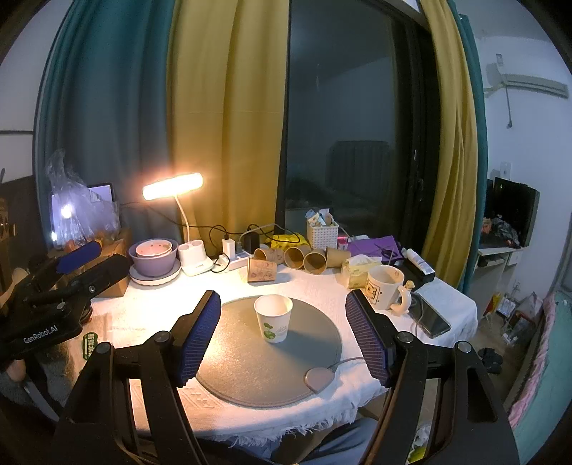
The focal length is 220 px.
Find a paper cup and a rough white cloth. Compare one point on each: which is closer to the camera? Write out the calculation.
Paper cup: pixel (314, 262), depth ≈ 70.1 cm
Rough white cloth: pixel (124, 322), depth ≈ 39.1 cm
Compare the depths: 39.1 < 70.1
Closer: rough white cloth
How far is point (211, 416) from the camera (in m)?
0.238
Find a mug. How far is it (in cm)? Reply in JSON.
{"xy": [384, 284], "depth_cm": 47.0}
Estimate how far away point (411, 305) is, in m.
0.478
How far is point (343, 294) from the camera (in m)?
0.568
